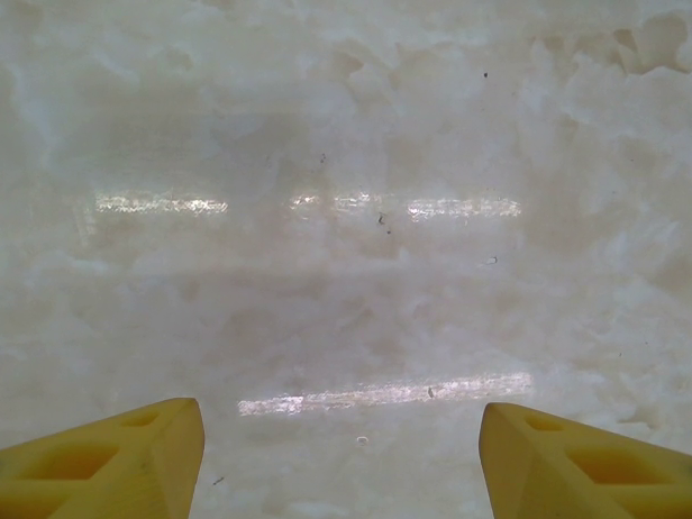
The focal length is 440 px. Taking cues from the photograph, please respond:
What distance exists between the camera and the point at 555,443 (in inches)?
2.84

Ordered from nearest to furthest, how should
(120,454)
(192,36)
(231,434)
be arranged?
(120,454)
(192,36)
(231,434)

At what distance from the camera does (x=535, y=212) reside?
21.2 centimetres

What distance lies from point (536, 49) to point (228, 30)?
13.5 centimetres

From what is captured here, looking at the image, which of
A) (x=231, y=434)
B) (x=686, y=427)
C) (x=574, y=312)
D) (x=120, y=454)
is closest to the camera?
(x=120, y=454)

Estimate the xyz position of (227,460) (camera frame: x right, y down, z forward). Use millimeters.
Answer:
(-54, 91, 199)

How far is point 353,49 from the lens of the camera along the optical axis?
0.184 m

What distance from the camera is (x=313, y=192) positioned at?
7.46 inches

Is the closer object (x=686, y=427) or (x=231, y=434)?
(x=231, y=434)

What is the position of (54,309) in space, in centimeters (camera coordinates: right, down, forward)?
(-11.8, 2.0, 17.6)

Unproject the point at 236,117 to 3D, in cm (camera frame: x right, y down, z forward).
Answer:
(-4.5, -5.8, 17.9)

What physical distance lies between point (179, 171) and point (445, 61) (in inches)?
4.83

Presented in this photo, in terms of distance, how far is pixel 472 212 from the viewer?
0.205 m

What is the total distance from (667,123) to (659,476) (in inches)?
8.50

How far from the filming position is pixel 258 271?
19.0cm

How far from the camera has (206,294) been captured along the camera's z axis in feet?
0.612

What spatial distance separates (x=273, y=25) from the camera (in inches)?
6.95

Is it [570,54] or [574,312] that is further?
[574,312]

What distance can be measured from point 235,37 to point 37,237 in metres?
0.111

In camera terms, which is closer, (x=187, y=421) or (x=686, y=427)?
(x=187, y=421)

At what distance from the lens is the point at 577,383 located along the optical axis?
23.1 cm

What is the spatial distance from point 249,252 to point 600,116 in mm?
176

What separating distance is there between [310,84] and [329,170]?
36 millimetres
